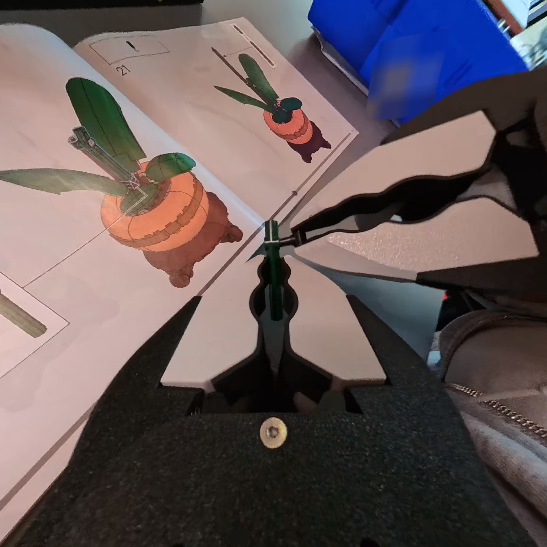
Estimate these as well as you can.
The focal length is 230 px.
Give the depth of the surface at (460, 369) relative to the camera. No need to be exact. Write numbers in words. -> Sixteen centimetres
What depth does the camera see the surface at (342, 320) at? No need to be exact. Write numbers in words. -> Eight centimetres
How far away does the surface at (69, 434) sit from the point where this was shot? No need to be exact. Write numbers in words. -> Nine centimetres
